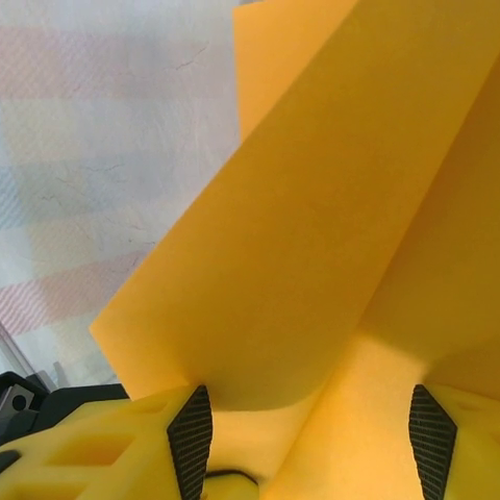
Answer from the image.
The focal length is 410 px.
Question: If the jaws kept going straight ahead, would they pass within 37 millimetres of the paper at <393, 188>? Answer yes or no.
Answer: no

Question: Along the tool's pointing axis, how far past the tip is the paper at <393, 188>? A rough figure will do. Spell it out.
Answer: five millimetres

